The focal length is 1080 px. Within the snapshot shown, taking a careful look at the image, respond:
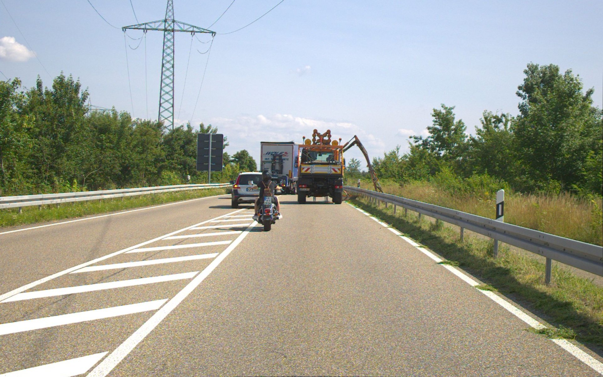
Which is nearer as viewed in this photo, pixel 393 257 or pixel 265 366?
pixel 265 366

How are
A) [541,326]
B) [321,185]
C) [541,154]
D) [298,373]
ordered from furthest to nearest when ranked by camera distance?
[321,185], [541,154], [541,326], [298,373]

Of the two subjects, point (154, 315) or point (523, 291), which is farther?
point (523, 291)

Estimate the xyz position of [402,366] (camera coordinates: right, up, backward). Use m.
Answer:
(0.81, -1.43, -8.51)

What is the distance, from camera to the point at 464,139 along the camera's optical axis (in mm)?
76977

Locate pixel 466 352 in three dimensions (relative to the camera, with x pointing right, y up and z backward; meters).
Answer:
(1.44, -1.43, -9.27)

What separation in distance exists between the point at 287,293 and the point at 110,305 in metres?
2.49

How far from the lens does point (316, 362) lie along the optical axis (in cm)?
856

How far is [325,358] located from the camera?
8835 millimetres

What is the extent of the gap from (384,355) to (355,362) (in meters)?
0.40

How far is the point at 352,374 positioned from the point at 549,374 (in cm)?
153

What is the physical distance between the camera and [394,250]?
21070 mm

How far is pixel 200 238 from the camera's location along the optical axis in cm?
2393

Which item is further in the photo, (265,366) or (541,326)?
(541,326)

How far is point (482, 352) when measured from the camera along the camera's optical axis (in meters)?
9.23

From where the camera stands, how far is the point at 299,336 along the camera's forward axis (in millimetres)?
10046

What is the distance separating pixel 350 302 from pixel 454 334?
2567 mm

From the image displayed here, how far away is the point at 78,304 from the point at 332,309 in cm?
288

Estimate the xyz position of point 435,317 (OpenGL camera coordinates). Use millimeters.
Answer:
(1445, -1402, -11404)

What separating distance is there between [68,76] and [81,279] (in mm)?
52747

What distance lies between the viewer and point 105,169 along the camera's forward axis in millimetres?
72248

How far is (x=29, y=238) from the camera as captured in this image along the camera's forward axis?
23.1 meters

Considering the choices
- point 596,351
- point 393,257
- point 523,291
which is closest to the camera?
point 596,351
